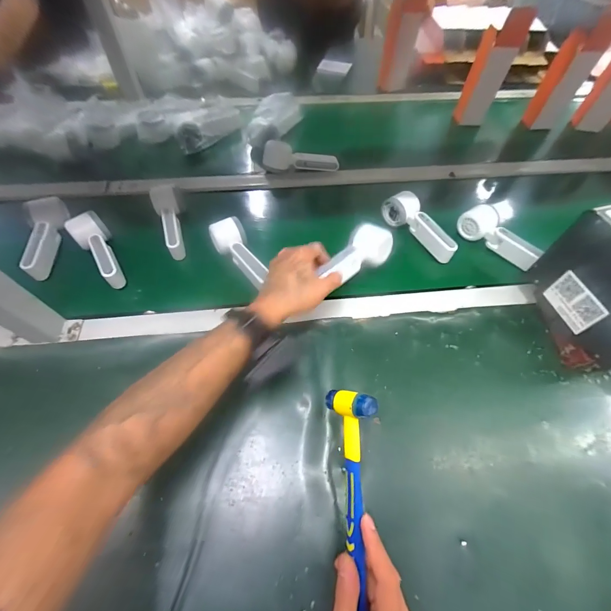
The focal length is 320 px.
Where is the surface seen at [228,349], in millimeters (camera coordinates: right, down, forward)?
(-84, 49, 348)

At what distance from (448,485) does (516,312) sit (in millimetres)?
304

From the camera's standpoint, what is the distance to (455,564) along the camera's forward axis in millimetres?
364

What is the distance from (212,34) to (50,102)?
417mm

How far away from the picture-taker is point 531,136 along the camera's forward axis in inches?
32.67

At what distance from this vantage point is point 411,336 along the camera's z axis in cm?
49.7

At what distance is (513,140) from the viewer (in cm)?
85.2

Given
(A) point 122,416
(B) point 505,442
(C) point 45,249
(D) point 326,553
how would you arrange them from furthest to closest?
(C) point 45,249 → (B) point 505,442 → (D) point 326,553 → (A) point 122,416

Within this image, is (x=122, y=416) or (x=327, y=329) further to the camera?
(x=327, y=329)

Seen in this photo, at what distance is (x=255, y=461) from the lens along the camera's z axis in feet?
1.338

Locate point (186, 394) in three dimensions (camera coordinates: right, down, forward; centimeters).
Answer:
(-11.9, 8.9, 31.7)

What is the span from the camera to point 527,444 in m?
0.424

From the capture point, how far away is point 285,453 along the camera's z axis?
41.3 cm

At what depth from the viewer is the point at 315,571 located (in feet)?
1.169

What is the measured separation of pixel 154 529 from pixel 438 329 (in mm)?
481

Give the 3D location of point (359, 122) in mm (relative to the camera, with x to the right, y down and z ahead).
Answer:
(156, -530, 914)

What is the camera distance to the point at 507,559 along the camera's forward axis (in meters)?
0.362

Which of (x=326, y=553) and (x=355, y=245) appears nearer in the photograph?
(x=326, y=553)

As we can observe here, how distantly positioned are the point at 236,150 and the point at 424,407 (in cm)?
72.0

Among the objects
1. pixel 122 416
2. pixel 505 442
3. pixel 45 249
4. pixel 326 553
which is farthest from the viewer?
pixel 45 249

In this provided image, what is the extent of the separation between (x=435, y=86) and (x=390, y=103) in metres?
0.147

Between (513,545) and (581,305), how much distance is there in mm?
322

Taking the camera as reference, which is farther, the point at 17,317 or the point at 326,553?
the point at 17,317
